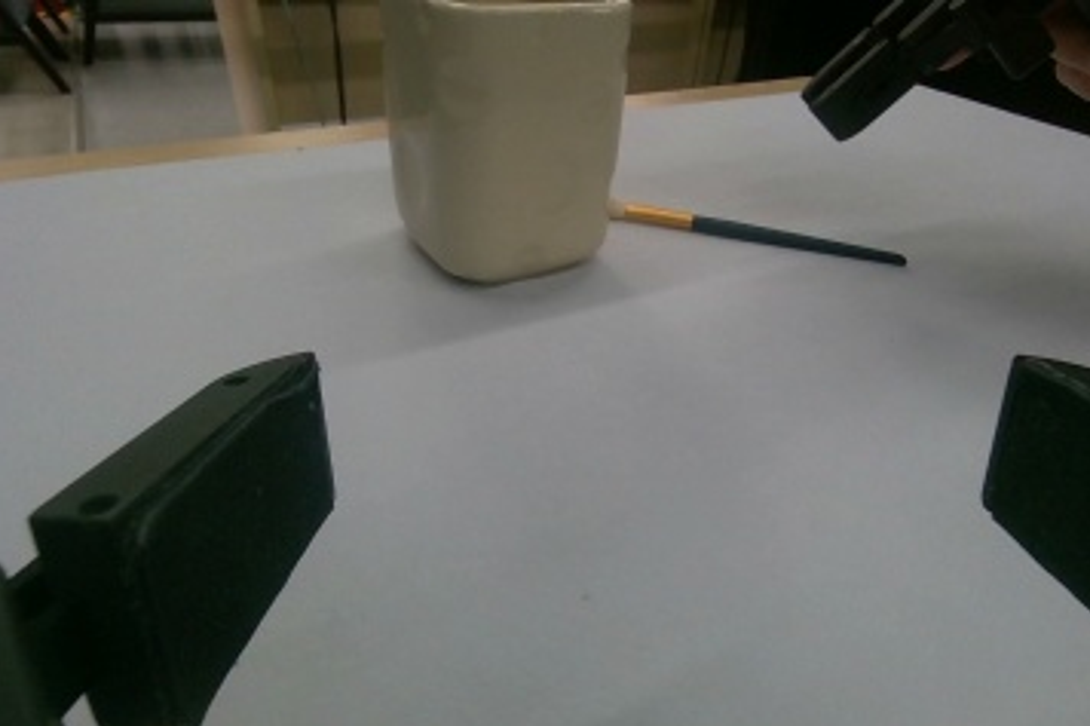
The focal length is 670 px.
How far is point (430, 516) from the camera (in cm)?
18.8
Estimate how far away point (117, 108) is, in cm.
256.1
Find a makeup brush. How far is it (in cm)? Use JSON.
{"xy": [626, 209], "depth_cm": 35.4}
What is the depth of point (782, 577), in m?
0.181
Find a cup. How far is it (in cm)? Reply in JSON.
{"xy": [503, 68], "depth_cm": 22.9}
